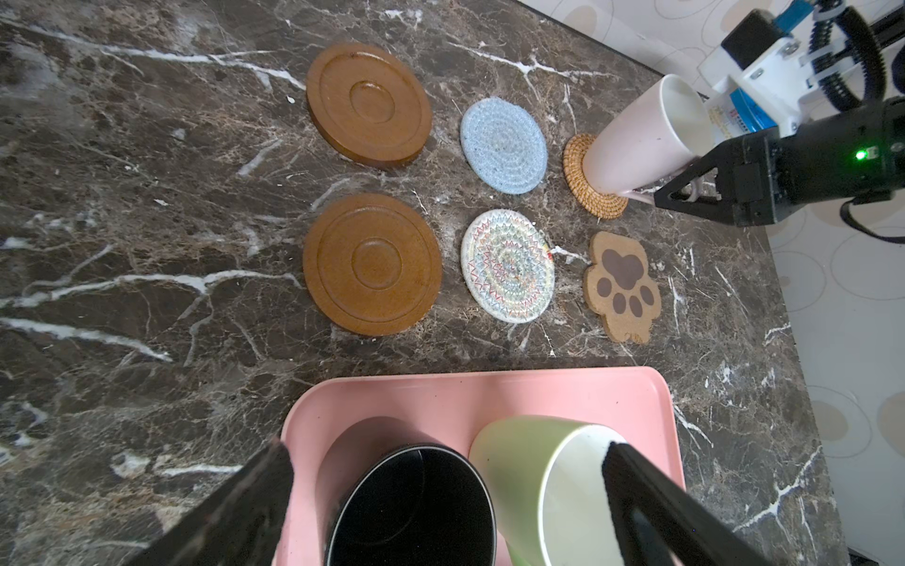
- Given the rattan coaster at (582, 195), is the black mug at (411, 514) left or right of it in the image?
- left
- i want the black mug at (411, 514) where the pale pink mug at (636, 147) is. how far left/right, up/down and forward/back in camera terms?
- right 20.8 cm, up 27.5 cm and forward 8.5 cm
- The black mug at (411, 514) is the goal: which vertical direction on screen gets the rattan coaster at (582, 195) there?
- down
